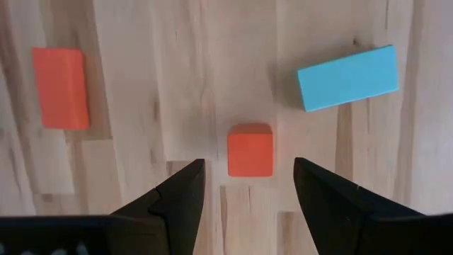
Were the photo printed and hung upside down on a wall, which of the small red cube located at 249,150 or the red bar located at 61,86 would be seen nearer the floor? The red bar.
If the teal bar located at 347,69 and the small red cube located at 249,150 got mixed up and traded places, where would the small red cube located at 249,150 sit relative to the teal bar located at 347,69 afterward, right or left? Right.
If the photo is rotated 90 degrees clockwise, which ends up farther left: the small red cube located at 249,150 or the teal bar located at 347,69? The small red cube.
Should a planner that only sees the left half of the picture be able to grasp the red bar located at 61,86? Yes.
